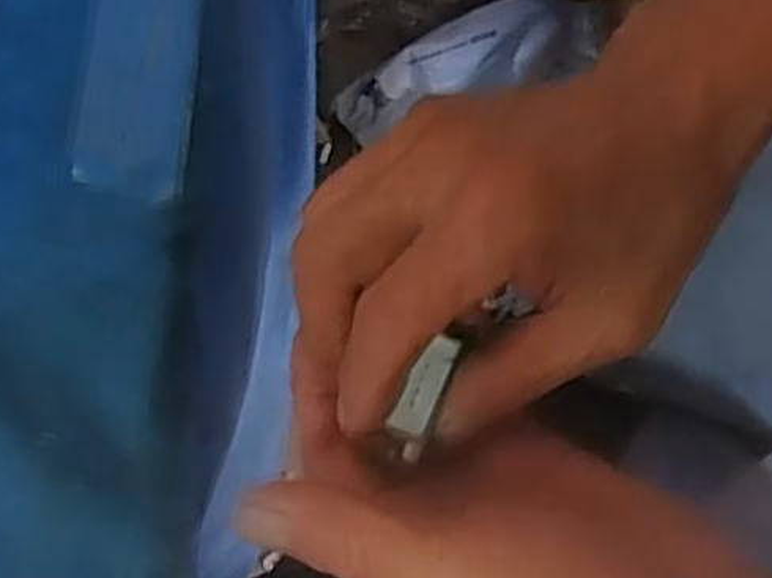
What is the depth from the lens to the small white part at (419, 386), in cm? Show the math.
Opposite edges: (452, 335), (403, 435)
True size parallel to the image plane ≈ 3.4 cm
Size in the image = √((452 - 403)² + (435 - 335)²) = 111 px
Focal length ≈ 940 px
Distance = focal length × true size / size in the image = 940 × 3.4 / 111 = 28.8 cm
